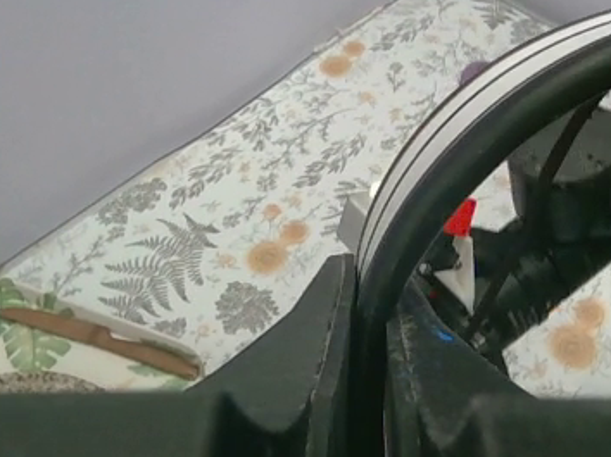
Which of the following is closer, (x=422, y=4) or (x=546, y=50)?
(x=546, y=50)

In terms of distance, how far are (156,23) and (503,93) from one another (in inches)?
25.35

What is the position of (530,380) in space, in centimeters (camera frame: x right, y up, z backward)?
(20.7, -14.0, -61.1)

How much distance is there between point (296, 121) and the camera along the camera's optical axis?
81.4cm

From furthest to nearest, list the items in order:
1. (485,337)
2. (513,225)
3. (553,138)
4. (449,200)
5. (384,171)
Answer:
(384,171) > (513,225) > (485,337) > (553,138) > (449,200)

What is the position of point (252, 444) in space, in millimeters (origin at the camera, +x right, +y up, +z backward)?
(-3, -14, -44)

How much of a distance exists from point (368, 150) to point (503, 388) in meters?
0.710

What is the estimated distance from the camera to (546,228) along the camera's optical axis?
34.9 centimetres

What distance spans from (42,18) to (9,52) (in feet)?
0.136

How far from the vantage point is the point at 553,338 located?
631 mm

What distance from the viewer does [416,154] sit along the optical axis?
0.396 ft

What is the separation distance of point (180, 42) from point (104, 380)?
13.89 inches

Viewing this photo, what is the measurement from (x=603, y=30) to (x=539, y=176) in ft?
0.737

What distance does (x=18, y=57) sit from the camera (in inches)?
24.47

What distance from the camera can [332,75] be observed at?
85.5cm

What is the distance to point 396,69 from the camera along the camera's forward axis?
85.0cm

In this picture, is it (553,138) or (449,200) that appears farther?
(553,138)

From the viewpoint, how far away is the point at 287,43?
0.851m

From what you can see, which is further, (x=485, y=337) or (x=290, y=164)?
(x=290, y=164)

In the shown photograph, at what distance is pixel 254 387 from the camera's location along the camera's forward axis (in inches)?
3.26

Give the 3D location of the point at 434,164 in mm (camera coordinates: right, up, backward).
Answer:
(22, 11, -112)

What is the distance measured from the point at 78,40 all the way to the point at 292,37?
0.286 m

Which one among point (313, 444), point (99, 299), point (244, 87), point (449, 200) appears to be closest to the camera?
point (313, 444)
